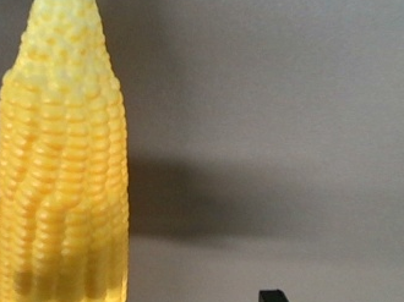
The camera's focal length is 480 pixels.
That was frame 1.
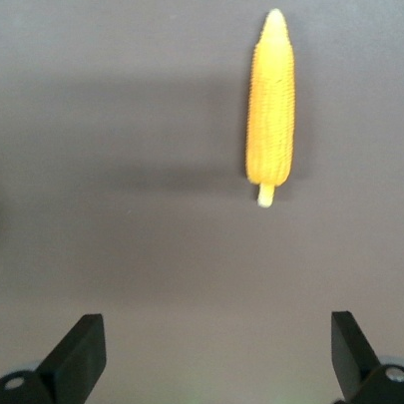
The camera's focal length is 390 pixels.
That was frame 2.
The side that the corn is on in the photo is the right.
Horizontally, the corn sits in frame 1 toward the left.
